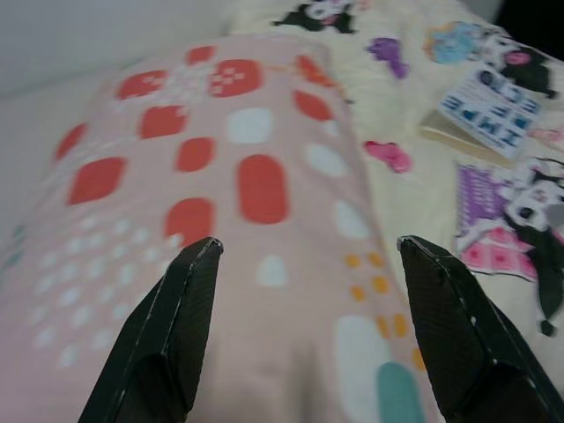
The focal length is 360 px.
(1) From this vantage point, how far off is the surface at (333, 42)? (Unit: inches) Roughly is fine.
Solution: It's 30 in away.
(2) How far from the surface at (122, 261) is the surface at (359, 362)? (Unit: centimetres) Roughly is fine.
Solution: Approximately 19 cm.
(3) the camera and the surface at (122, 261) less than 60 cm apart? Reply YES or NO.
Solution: YES.
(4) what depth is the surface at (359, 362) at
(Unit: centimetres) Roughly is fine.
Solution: 25 cm or so.
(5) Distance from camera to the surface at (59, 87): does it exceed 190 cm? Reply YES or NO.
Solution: NO.
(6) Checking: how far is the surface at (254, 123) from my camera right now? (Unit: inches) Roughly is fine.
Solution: Roughly 14 in.
